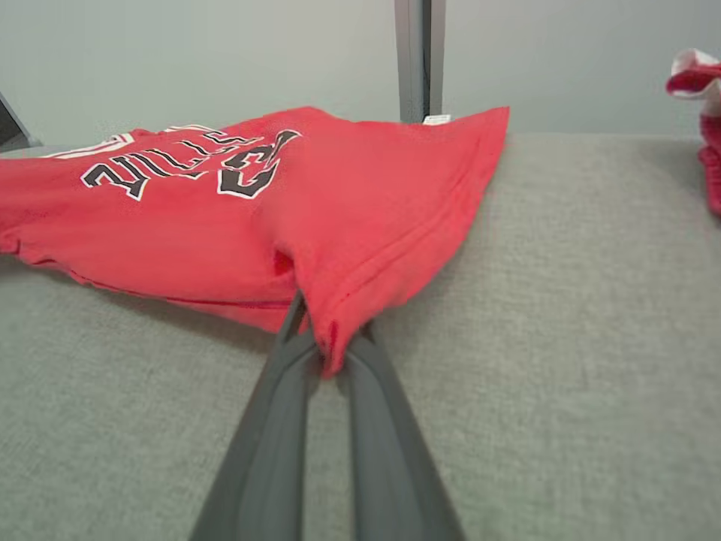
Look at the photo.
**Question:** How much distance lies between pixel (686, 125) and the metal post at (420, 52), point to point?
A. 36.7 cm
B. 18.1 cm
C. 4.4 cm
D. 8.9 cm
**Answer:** A.

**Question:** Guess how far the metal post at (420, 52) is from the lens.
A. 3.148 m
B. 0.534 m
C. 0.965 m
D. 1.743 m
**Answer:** B.

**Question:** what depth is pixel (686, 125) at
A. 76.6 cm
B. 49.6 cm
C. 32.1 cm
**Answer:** B.

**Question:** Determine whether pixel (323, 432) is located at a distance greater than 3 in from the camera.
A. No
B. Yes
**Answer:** B.

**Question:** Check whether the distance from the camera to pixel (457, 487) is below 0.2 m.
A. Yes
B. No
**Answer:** A.

